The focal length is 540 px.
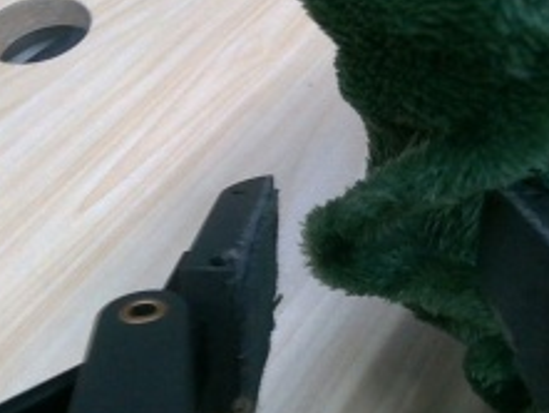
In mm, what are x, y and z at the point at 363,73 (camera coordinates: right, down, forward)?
(16, -24, 96)

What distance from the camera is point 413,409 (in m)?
0.159

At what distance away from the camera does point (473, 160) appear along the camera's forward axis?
9.3cm

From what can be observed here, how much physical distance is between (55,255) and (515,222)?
160mm

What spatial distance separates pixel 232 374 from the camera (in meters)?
0.077

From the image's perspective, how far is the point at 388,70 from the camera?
0.092 meters

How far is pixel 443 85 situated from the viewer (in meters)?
0.088

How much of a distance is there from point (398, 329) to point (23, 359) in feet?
0.384

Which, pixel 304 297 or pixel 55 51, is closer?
pixel 304 297

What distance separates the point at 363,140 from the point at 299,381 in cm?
9.9

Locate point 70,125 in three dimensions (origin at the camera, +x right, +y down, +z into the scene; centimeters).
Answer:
(-8.2, -3.3, 22.9)

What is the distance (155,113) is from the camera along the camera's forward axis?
0.231 meters

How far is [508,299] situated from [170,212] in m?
0.139

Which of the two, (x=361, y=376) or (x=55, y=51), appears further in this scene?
(x=55, y=51)

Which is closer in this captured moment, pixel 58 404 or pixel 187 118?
pixel 58 404

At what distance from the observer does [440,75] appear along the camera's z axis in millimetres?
88

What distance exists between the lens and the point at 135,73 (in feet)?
0.804

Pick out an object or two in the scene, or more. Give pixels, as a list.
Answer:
- plush toy (503,75)
